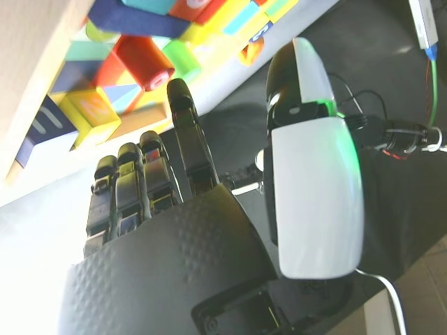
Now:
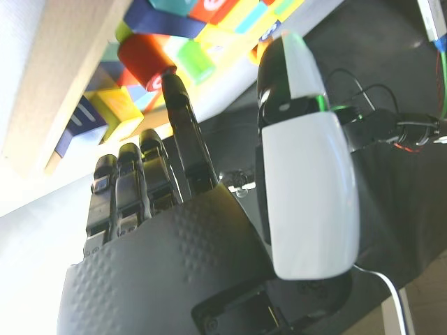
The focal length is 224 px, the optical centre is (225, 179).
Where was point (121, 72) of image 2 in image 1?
[95, 72]
